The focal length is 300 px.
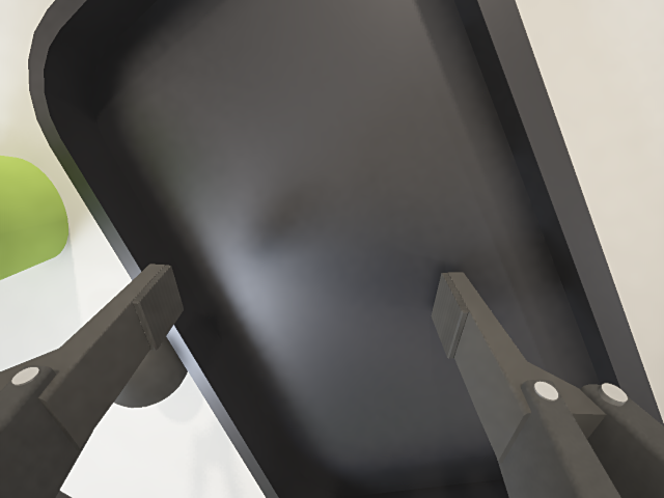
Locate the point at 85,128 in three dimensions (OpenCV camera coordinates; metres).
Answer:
(-0.110, -0.054, 0.136)

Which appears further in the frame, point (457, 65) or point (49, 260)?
point (49, 260)

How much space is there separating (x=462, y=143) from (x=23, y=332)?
28.6cm

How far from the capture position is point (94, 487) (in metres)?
0.235

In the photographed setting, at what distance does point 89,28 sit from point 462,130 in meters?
0.146

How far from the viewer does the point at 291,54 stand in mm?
113

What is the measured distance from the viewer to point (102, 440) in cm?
21.6

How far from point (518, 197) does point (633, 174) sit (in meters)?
0.035

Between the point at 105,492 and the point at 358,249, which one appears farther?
the point at 105,492

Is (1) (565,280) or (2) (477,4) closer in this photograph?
(2) (477,4)

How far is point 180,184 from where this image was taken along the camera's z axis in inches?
5.49

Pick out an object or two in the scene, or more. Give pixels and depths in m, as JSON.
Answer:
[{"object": "tray", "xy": [336, 219], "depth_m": 0.126}]

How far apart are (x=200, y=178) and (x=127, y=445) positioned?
201 mm

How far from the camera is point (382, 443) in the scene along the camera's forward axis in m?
0.152

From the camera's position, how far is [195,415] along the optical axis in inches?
7.26

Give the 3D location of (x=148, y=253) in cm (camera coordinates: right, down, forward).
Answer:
(-8.5, 0.2, 14.1)

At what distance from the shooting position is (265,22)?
112 millimetres

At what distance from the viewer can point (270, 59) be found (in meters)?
0.115
